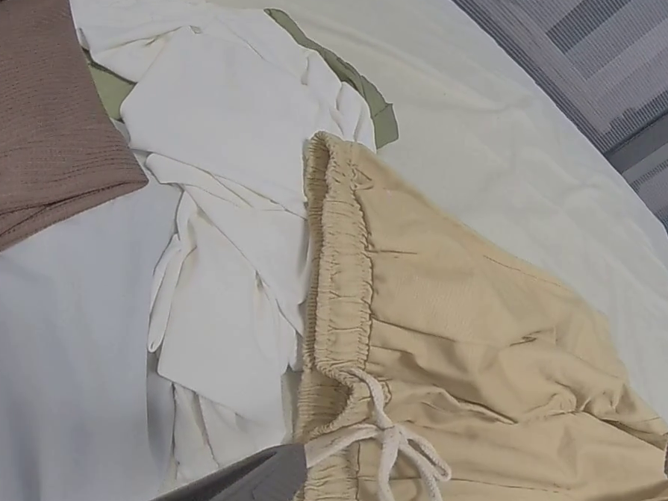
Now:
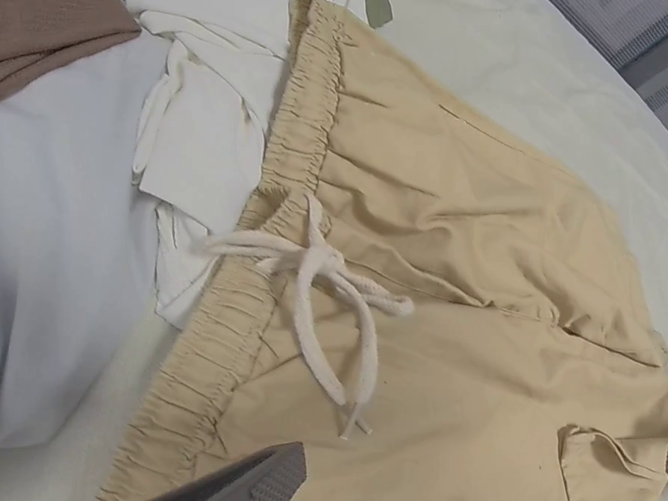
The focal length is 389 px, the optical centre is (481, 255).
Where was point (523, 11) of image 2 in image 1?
[519, 106]
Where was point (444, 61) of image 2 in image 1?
[446, 178]
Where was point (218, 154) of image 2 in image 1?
[235, 332]
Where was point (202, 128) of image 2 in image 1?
[218, 305]
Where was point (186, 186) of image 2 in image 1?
[206, 369]
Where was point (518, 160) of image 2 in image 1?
[516, 280]
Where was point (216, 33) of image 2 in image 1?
[227, 186]
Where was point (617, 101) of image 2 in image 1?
[606, 190]
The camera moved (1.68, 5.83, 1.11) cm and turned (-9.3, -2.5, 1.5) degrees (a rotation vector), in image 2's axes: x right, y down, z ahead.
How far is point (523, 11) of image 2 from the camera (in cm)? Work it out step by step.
Same point in image 1: (519, 106)
Lens distortion: too large to triangulate
Estimated depth ~ 71.0 cm
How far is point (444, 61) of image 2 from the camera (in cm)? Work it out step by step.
Same point in image 1: (446, 178)
Lens distortion: too large to triangulate
Estimated depth ~ 39.3 cm
